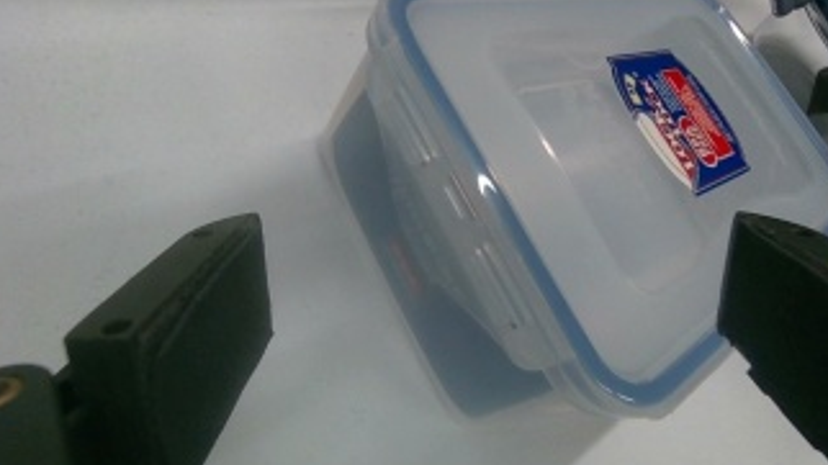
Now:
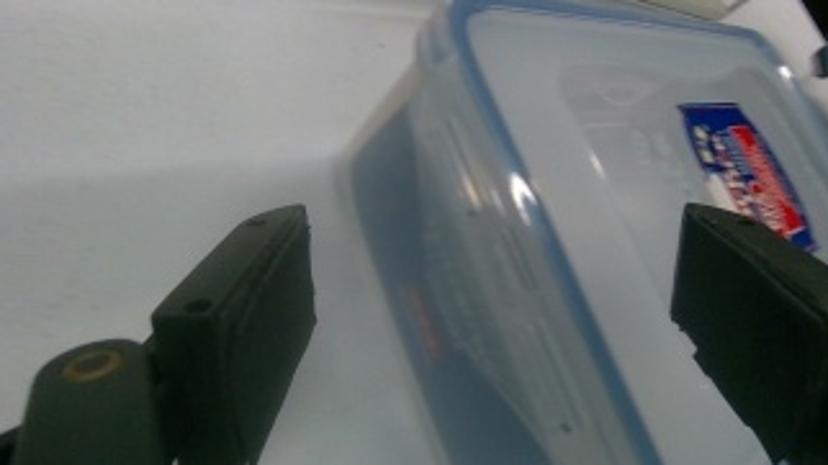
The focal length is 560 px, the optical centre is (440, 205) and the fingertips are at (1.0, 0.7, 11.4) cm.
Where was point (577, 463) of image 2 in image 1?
[524, 351]
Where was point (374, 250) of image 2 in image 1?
[358, 212]
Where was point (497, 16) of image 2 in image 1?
out of view
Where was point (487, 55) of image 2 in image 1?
[426, 34]
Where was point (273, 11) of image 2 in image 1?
[252, 15]
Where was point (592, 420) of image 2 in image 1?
[532, 316]
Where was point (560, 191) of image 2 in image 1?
[496, 139]
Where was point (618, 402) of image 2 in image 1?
[551, 299]
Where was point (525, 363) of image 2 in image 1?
[478, 279]
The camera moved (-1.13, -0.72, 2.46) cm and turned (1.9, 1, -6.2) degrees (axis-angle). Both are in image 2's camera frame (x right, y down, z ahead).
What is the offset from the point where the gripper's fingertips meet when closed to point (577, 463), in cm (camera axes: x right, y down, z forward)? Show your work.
Same point in image 1: (524, 351)
Lens distortion: small
With the camera's turn undone = (524, 351) rotated by (-1.9, -1, 6.2) degrees = (497, 378)
Shift in y = 378 − 463 = -85 px
Pixels from centre = 378 − 205 = 173 px
Depth = (focal length × move down − pixels from centre × move ahead) / shift = (560 × (-0.72) − 173 × 2.46) / (-85) = (-403.2 − 425.58) / (-85) = -828.78 / (-85) = 9.8 cm
Right of the camera = (x − centre x) × depth / focal length = (577 − 440) × 9.8 / 560 = 2.4 cm
Down from the camera = (y − centre y) × depth / focal length = (463 − 205) × 9.8 / 560 = 4.5 cm
Offset = (right, down, depth) − fingertips = (2.4, 4.5, 9.8) − (1.0, 0.7, 11.4) = (1.4, 3.8, -1.6) cm
Would the fingertips close on that exact spot? no
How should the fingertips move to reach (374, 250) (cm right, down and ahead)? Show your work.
Same point in image 1: (358, 212)
Lens distortion: small
With the camera's turn undone = (358, 212) rotated by (-1.9, -1, 6.2) degrees = (347, 221)
Shift in y = 221 − 250 = -29 px
Pixels from centre = 221 − 205 = 16 px
Depth = (focal length × move down − pixels from centre × move ahead) / shift = (560 × (-0.72) − 16 × 2.46) / (-29) = (-403.2 − 39.36) / (-29) = -442.56 / (-29) = 15.3 cm
Right of the camera = (x − centre x) × depth / focal length = (374 − 440) × 15.3 / 560 = -1.8 cm
Down from the camera = (y − centre y) × depth / focal length = (250 − 205) × 15.3 / 560 = 1.2 cm
Offset = (right, down, depth) − fingertips = (-1.8, 1.2, 15.3) − (1.0, 0.7, 11.4) = (-2.8, 0.5, 3.9) cm
Would the fingertips close on that exact spot? no
